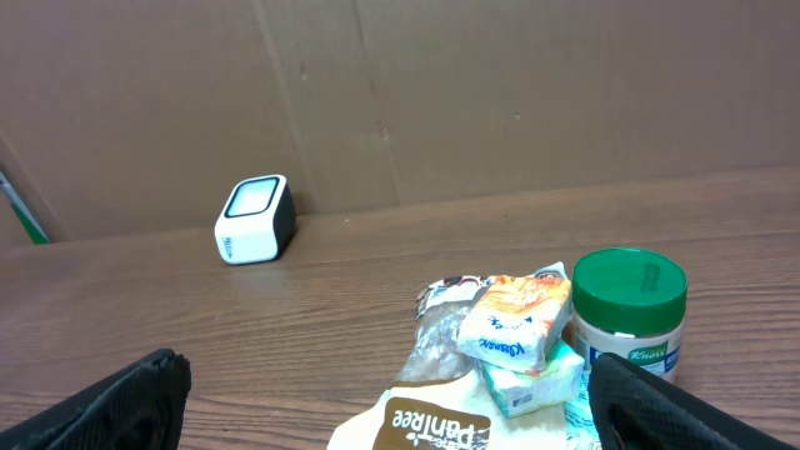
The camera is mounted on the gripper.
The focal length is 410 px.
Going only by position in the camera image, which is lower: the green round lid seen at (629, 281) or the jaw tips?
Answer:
In the camera image, the jaw tips appear lower than the green round lid seen at (629, 281).
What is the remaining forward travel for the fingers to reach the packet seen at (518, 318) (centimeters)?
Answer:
11.9 centimeters along the approach axis.
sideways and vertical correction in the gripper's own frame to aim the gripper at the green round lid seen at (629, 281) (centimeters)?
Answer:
It's 14.6 centimeters right and 6.8 centimeters down in the gripper's frame.
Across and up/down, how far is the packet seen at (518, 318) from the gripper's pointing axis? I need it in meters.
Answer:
In the tool frame, pointing the fingers straight at the packet seen at (518, 318) calls for a shift of 0.070 meters right and 0.076 meters down.
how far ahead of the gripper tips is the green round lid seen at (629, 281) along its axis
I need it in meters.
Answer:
0.146 meters.
